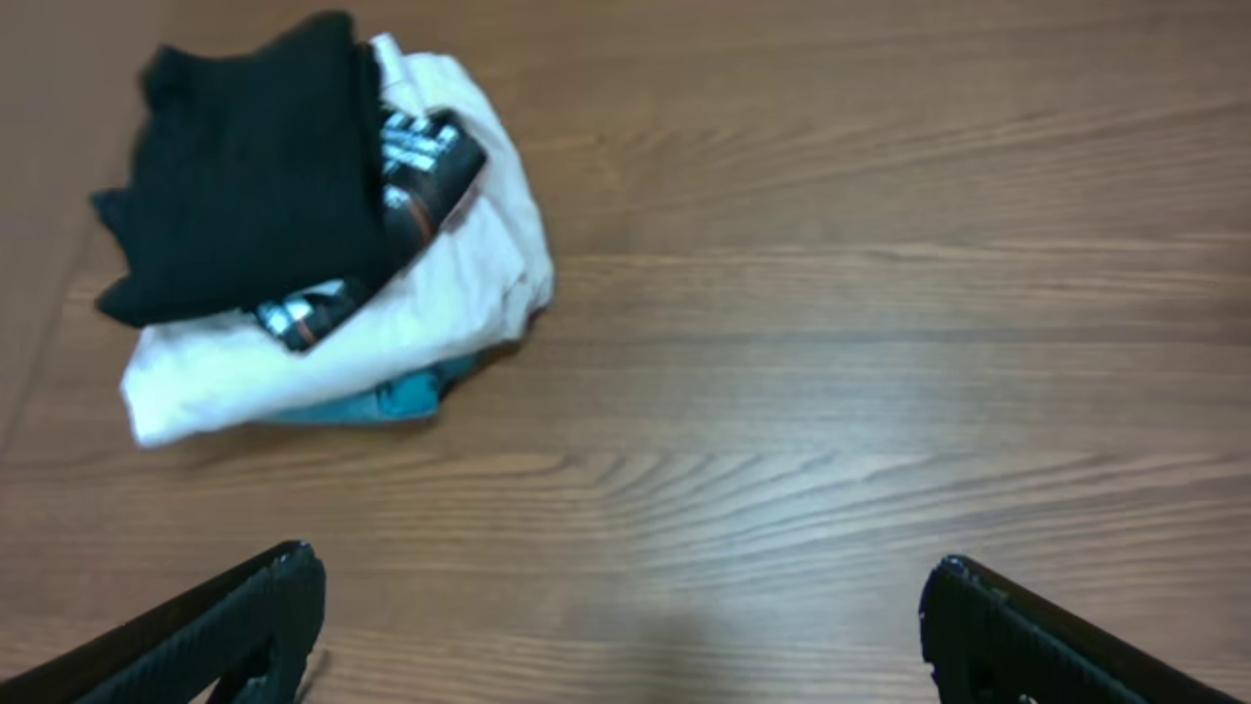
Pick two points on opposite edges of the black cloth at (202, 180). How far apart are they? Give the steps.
Real size ≈ 18.6 cm
Opposite edges: (94, 204), (377, 143)
Size in pixels = √((377 - 94)² + (204 - 143)²) = 289 px
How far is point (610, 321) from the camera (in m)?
0.487
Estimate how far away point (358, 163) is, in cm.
37.5
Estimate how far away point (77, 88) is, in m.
0.648
